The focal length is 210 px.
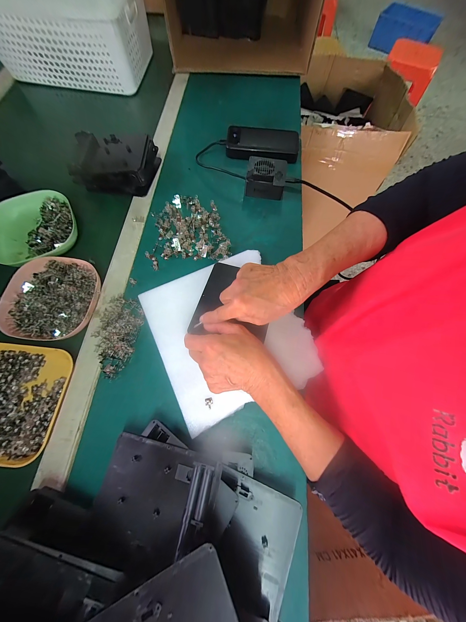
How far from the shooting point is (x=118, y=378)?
296 mm

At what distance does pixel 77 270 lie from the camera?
0.346 metres

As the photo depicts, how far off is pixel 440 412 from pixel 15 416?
0.480 m

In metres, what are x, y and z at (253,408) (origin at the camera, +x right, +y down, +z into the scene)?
(0.029, 0.138, 0.292)

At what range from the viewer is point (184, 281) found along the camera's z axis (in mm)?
342

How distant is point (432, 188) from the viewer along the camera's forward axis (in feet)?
0.787

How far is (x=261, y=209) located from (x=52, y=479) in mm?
526

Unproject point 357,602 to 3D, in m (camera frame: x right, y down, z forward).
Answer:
(0.195, 0.457, 0.324)

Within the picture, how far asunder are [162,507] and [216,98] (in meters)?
0.809

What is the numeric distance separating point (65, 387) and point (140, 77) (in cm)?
75.3

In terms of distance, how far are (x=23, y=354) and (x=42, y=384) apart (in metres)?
0.056

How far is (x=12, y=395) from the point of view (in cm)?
29.0

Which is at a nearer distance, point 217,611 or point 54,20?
point 217,611

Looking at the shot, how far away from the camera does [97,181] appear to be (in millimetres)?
397

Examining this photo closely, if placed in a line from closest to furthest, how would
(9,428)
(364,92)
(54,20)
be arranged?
(9,428), (54,20), (364,92)

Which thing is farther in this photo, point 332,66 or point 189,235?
point 332,66

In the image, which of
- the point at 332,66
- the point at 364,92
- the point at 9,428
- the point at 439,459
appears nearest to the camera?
the point at 439,459

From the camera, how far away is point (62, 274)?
13.30 inches

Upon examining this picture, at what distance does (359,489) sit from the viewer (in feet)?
0.678

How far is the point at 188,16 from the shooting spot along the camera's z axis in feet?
1.860

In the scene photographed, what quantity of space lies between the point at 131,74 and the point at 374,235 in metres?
0.694

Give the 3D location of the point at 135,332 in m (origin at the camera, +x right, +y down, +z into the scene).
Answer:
(-0.152, 0.034, 0.319)

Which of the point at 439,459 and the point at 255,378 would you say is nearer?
the point at 439,459
